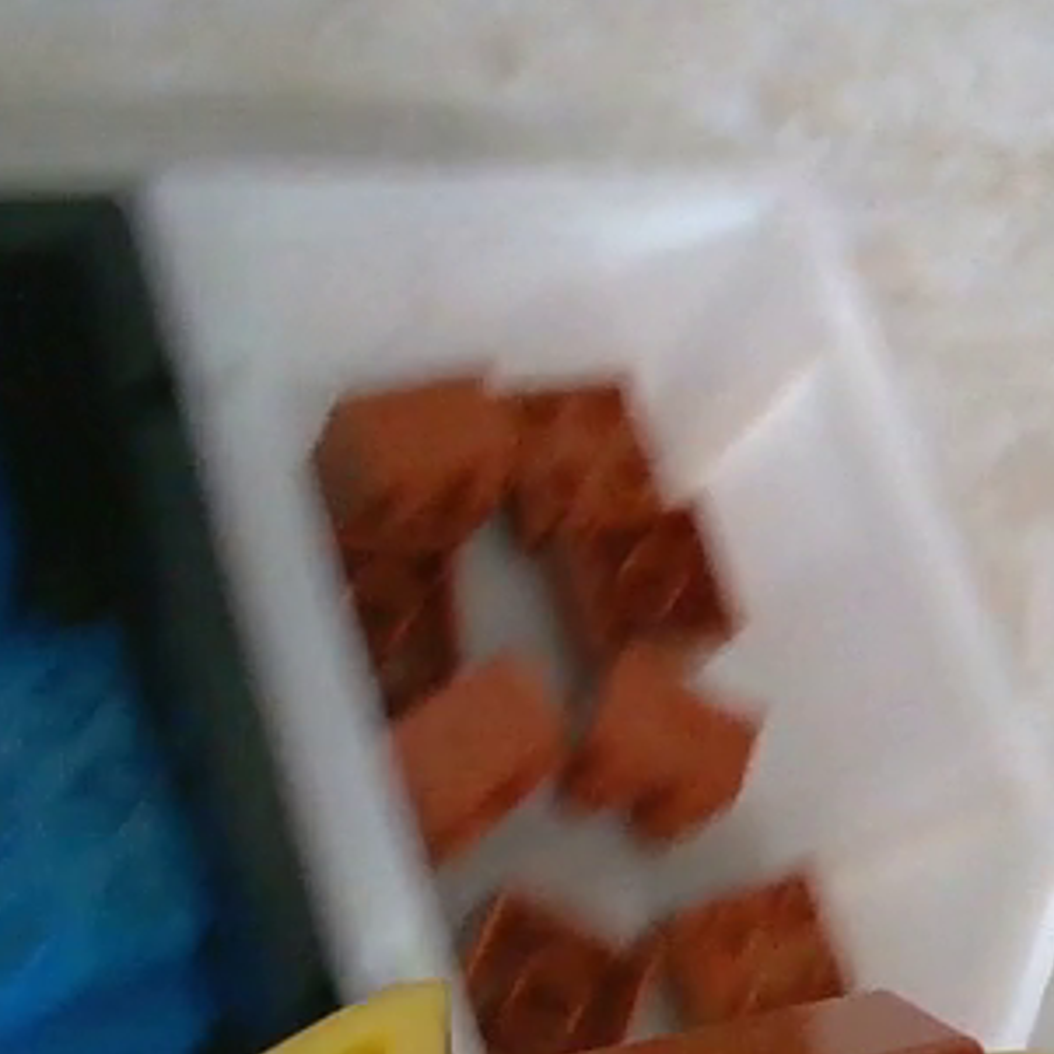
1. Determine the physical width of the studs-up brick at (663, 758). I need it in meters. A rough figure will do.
0.03 meters
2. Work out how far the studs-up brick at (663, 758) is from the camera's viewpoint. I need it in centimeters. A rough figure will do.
26 centimeters
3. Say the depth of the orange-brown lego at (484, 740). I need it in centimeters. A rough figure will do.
24 centimeters
